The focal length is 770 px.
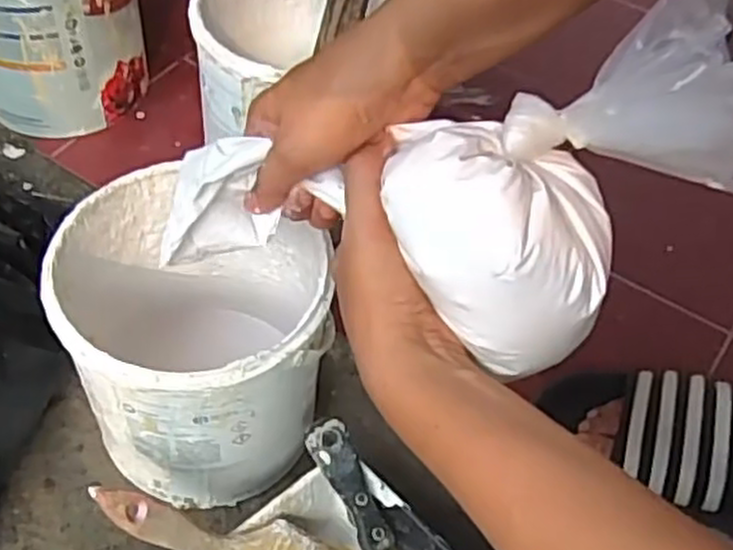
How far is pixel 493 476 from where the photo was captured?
317 mm

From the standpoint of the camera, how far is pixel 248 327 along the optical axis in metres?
0.67

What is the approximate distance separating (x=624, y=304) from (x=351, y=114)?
0.41 metres

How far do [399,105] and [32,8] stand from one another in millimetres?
421

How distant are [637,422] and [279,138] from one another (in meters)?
0.34

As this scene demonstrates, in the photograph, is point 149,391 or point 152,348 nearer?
point 149,391

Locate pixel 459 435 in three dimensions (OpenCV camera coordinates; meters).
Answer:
(0.039, 0.070, 0.337)

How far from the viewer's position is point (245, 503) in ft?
1.90

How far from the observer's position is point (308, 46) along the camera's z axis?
0.70 metres

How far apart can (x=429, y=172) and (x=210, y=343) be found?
0.35 metres

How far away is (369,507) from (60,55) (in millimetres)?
494

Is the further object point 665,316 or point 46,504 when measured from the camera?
point 665,316

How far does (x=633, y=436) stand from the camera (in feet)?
1.86

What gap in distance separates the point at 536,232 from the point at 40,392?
41.2 cm

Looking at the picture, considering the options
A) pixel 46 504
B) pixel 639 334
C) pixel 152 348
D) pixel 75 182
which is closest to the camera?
pixel 46 504

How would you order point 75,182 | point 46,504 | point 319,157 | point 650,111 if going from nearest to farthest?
point 650,111 → point 319,157 → point 46,504 → point 75,182

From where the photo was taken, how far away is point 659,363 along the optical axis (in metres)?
0.67

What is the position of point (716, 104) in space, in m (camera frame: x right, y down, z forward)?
(0.143, -0.070, 0.350)

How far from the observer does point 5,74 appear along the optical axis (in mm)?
710

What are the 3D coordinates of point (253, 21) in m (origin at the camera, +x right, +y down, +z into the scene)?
(-0.103, -0.223, 0.695)

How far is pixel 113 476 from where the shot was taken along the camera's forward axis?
594mm

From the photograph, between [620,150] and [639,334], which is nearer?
[620,150]

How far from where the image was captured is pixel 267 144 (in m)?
0.43
